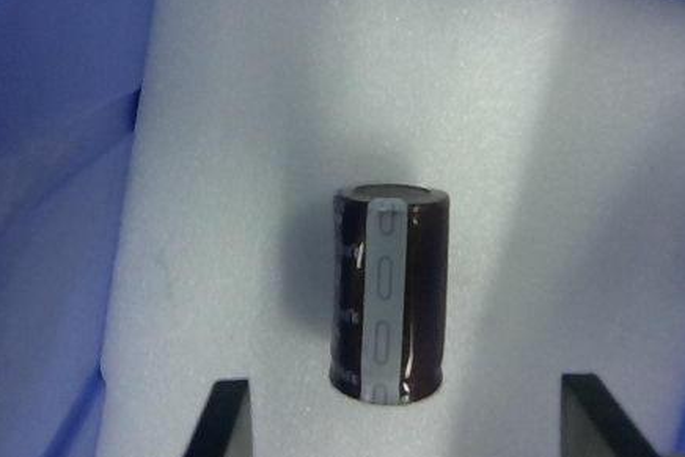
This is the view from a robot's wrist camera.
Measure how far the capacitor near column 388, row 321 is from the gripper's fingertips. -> About 3.1 cm straight-line.
